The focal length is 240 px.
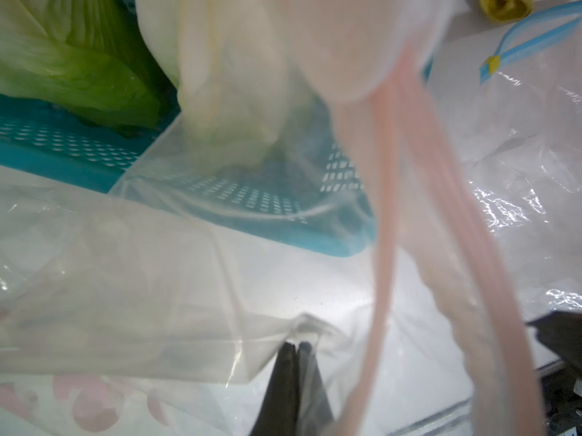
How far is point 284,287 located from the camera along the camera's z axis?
0.884 ft

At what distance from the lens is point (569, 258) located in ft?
1.040

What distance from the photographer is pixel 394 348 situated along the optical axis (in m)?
0.293

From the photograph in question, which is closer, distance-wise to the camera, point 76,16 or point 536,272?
point 76,16

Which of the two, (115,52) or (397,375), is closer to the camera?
(115,52)

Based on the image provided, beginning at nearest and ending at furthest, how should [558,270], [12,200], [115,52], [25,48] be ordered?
[25,48]
[115,52]
[12,200]
[558,270]

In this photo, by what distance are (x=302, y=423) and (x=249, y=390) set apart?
255 millimetres

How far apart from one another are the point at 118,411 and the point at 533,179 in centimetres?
54.5

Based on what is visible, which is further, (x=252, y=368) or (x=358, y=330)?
(x=358, y=330)

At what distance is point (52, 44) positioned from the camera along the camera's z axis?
137 millimetres

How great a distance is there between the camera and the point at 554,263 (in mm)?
314

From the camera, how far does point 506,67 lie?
11.46 inches

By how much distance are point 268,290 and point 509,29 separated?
1.338 feet

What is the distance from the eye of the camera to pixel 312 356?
8.5 cm

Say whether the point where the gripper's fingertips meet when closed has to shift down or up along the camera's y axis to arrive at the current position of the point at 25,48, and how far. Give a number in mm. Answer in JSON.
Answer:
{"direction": "up", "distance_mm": 135}

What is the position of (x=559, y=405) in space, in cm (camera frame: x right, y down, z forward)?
(35.6, 23.3, 31.4)

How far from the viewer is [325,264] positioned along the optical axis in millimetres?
275

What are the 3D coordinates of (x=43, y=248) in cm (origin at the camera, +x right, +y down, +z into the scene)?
(-23.7, 2.7, 23.8)

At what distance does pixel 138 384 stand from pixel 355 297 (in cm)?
24.8

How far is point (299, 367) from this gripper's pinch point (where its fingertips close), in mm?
17

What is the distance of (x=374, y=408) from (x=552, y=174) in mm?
360

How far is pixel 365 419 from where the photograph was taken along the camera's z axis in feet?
0.957

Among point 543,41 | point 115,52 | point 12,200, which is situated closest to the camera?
point 115,52

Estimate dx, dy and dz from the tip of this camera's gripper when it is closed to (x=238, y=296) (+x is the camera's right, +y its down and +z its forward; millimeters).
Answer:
(-59, 29, 168)

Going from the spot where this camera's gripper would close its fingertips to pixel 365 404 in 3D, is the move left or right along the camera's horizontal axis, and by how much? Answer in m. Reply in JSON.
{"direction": "right", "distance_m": 0.087}

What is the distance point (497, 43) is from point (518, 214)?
0.656ft

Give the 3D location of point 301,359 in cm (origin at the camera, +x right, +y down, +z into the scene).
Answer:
(0.4, 4.5, 8.3)
